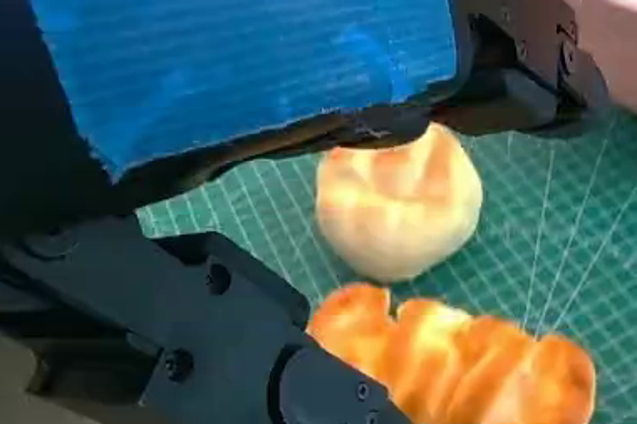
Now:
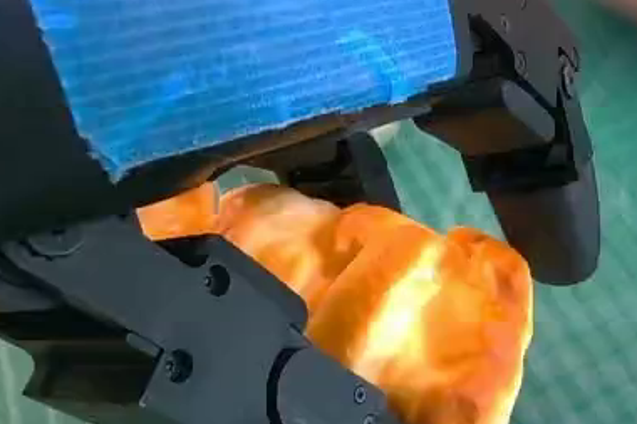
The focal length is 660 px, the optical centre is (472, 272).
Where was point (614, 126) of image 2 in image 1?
out of view
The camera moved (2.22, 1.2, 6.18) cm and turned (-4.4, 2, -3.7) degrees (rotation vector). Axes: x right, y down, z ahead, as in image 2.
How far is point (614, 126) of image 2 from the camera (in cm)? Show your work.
In image 1: out of view, so can't triangulate
Depth ≈ 26.1 cm
